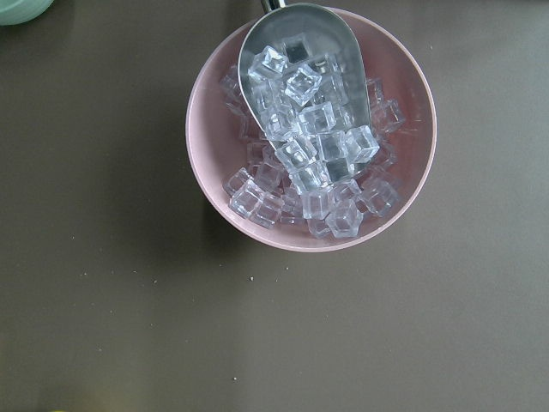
Seen from the camera, the surface at <51, 139> lies at a depth of 0.419 metres.
The image puts the surface at <74, 257> at a depth of 0.408 metres.
The 3D distance between the surface at <74, 257> and the surface at <138, 59> comes to 0.219 metres.
From the look of it, the surface at <138, 59> is 0.424 metres from the camera.
Looking through the camera, the surface at <516, 73> is about 0.412 metres away.
